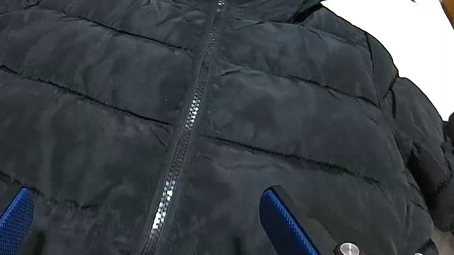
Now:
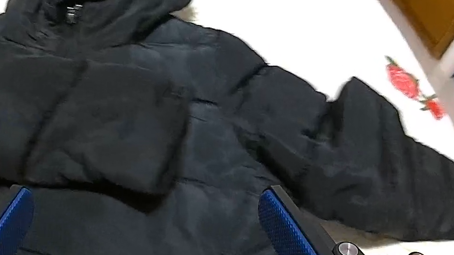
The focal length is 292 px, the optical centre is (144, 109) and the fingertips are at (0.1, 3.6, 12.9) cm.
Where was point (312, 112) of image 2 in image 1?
[439, 128]
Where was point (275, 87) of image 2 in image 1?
[413, 99]
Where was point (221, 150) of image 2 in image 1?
[388, 154]
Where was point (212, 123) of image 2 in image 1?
[380, 126]
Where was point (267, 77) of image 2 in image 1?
[403, 87]
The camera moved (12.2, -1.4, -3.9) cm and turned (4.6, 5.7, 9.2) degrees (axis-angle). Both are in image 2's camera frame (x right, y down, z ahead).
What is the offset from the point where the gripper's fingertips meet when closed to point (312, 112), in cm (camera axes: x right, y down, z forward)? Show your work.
Same point in image 1: (439, 128)
Lens distortion: too large to triangulate
Depth by eye ≈ 24.5 cm
Right of the camera ≈ 16.0 cm
Down from the camera ≈ 0.3 cm
From the fingertips = (right, down, depth) − fingertips = (16.0, 0.3, 24.5) − (0.1, 3.6, 12.9) = (15.9, -3.3, 11.6) cm
Between the fingers? no
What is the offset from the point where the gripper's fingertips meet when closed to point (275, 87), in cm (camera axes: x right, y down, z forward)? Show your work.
Same point in image 1: (413, 99)
Lens distortion: too large to triangulate
Depth by eye ≈ 27.1 cm
Right of the camera ≈ 13.2 cm
Down from the camera ≈ -2.2 cm
From the fingertips = (right, down, depth) − fingertips = (13.2, -2.2, 27.1) − (0.1, 3.6, 12.9) = (13.1, -5.8, 14.2) cm
Between the fingers? no
